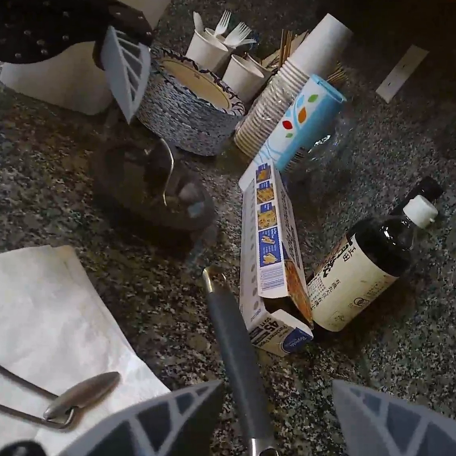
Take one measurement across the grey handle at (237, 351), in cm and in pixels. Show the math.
True size: about 14.7 cm
Edges: (214, 267), (261, 439)
Size in the image = sqrt((261 - 214)^2 + (439 - 267)^2) = 178 px
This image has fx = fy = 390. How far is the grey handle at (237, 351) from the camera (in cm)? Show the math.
Distance from the camera = focal length * true size / size in the image = 390 * 14.7 / 178 = 32.2 cm
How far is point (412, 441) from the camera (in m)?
0.090
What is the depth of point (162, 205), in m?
0.419
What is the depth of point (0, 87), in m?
0.442
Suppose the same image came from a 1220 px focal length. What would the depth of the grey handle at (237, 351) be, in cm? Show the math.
Distance from the camera = focal length * true size / size in the image = 1220 * 14.7 / 178 = 100.8 cm
